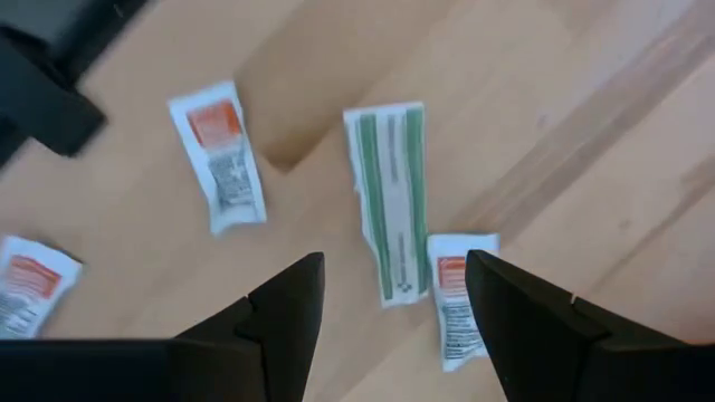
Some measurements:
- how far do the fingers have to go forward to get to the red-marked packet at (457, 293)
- 4.7cm from the fingertips.
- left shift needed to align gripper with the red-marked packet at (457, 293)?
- No
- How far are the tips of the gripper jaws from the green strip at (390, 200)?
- Roughly 5.7cm.
